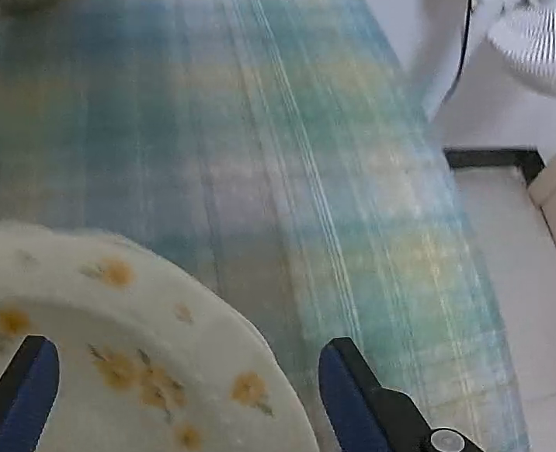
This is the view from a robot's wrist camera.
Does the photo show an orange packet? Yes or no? No
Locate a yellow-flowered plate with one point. (129,436)
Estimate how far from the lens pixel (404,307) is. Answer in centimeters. Approx. 22.2 cm
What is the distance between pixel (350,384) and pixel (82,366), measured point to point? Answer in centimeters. Approx. 11.1 cm
